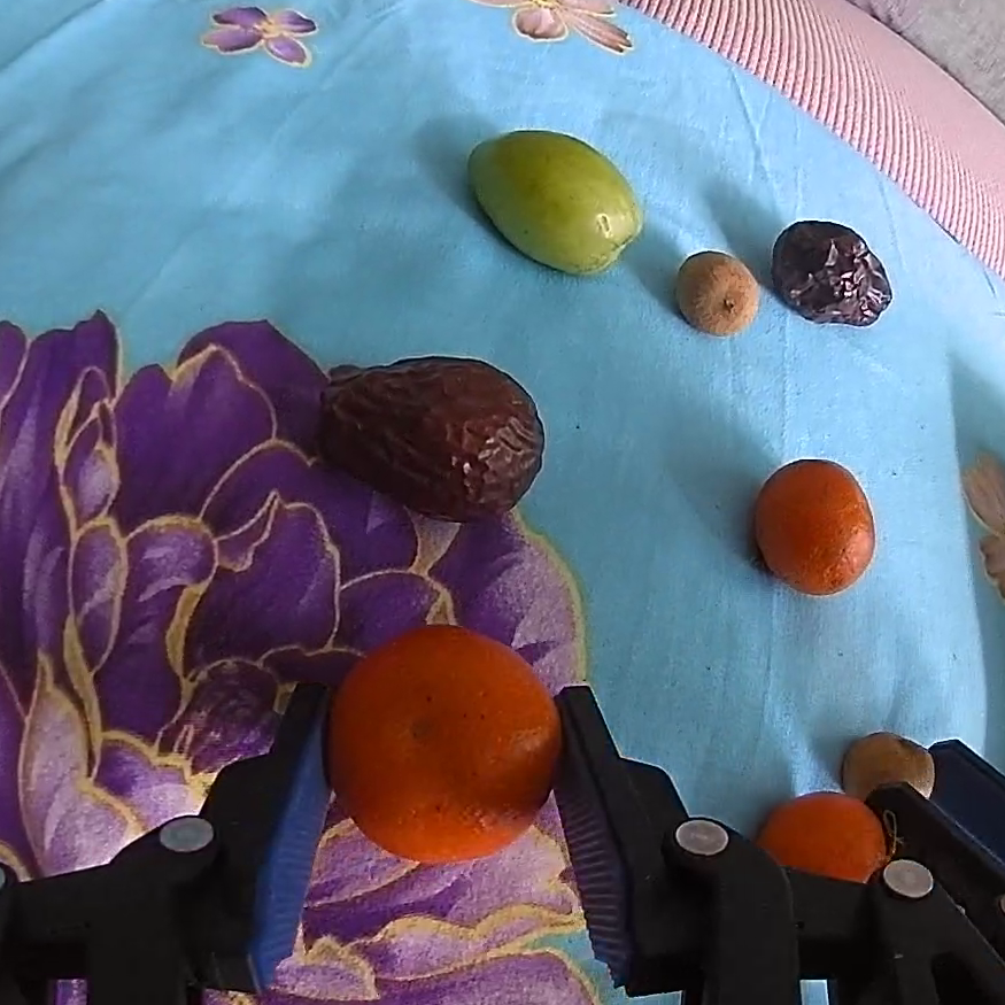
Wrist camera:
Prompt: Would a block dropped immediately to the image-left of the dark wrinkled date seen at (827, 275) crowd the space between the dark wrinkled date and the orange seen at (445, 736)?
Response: yes

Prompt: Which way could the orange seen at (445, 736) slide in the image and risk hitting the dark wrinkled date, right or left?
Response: right

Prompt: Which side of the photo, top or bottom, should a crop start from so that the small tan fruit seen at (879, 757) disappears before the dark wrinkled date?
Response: bottom

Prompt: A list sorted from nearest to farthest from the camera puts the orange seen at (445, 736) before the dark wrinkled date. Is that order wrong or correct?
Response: correct

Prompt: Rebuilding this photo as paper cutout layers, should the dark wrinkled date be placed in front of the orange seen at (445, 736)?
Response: no

